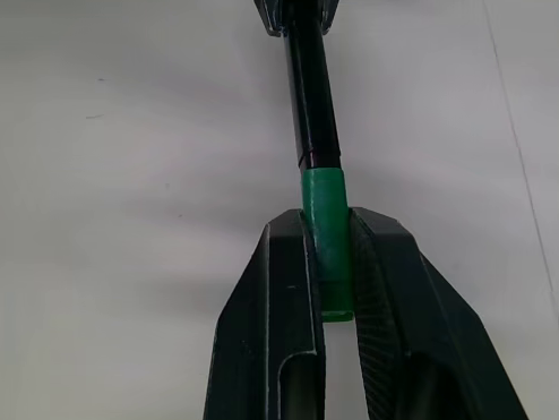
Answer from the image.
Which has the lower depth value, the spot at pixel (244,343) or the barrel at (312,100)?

the spot at pixel (244,343)

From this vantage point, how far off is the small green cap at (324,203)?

about 9.7 cm

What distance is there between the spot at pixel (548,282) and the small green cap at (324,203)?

about 22.7 cm

